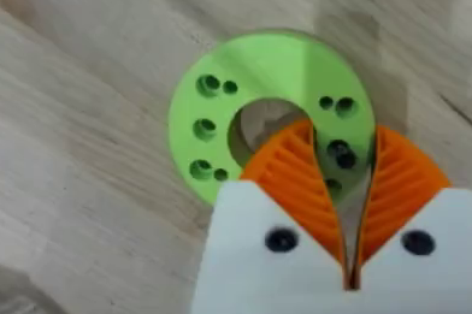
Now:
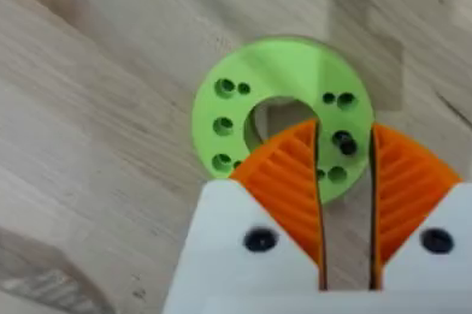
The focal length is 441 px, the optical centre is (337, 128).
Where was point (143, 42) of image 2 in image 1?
[108, 42]
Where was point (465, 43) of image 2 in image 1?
[470, 37]
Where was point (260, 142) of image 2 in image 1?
[247, 148]
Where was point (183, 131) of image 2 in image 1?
[157, 141]
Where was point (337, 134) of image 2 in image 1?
[333, 143]
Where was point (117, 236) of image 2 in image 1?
[87, 257]
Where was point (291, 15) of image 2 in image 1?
[275, 8]
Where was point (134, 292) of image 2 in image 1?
out of view
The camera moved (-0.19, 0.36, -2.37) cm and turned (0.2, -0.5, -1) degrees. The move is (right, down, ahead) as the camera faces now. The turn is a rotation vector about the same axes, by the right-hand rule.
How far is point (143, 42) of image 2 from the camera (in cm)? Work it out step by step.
Same point in image 1: (108, 42)
Lens distortion: small
Without the rotation = (108, 42) rotated by (-0.2, 0.5, 1) degrees = (115, 40)
Shift in x = 115 - 143 = -28 px
Pixels from centre = 115 - 337 = -222 px
Depth = (focal length * move right - pixels from centre * move ahead) / shift = (441 * (-0.19) - (-222) * (-2.37)) / (-28) = (-83.79 - 526.14) / (-28) = -609.93 / (-28) = 21.8 cm
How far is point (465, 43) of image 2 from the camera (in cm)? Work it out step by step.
Same point in image 1: (470, 37)
Lens distortion: small
Without the rotation = (470, 37) rotated by (-0.2, 0.5, 1) degrees = (476, 41)
Shift in x = 476 - 465 = 11 px
Pixels from centre = 476 - 337 = 139 px
Depth = (focal length * move right - pixels from centre * move ahead) / shift = (441 * (-0.19) - 139 * (-2.37)) / 11 = (-83.79 - (-329.43)) / 11 = 245.64 / 11 = 22.3 cm
